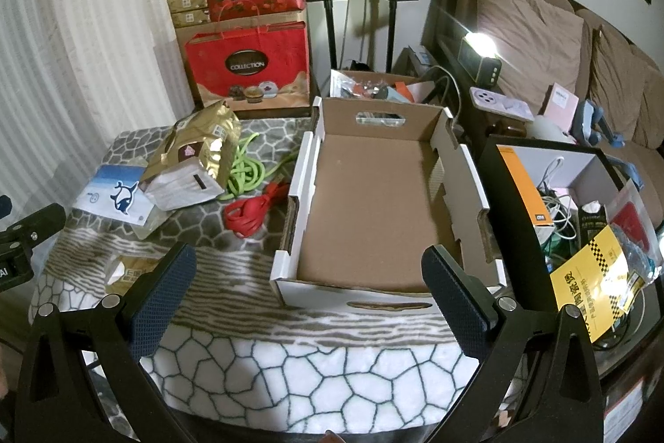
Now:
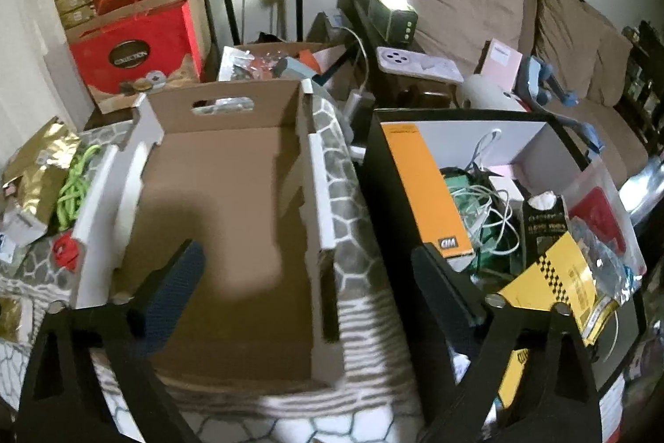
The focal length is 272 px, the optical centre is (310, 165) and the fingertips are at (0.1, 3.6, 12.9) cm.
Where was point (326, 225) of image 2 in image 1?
[484, 198]
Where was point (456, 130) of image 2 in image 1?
[535, 155]
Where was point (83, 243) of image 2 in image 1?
[298, 202]
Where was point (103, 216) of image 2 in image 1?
[306, 185]
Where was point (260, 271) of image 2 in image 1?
[424, 235]
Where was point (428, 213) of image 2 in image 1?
[529, 201]
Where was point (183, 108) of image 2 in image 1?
[344, 116]
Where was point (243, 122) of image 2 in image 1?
[390, 133]
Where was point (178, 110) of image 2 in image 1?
[338, 117]
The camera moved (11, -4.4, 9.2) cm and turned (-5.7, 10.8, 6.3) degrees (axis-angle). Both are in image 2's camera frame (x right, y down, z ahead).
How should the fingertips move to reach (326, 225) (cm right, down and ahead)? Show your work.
In image 1: (484, 198)
Lens distortion: too large to triangulate
Estimated depth ≈ 15.3 cm
Right of the camera = (x - centre x) × depth / focal length = (326 - 310) × 15.3 / 272 = 0.9 cm
Down from the camera = (y - centre y) × depth / focal length = (225 - 165) × 15.3 / 272 = 3.4 cm
Offset = (right, down, depth) - fingertips = (0.9, 3.4, 15.3) - (0.1, 3.6, 12.9) = (0.8, -0.2, 2.4) cm
Between the fingers? no
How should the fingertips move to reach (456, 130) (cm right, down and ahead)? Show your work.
In image 1: (535, 155)
Lens distortion: too large to triangulate
Estimated depth ≈ 26.7 cm
Right of the camera ≈ 16.0 cm
Down from the camera ≈ -3.8 cm
Offset = (right, down, depth) - fingertips = (16.0, -3.8, 26.7) - (0.1, 3.6, 12.9) = (15.9, -7.4, 13.8) cm
Between the fingers? no
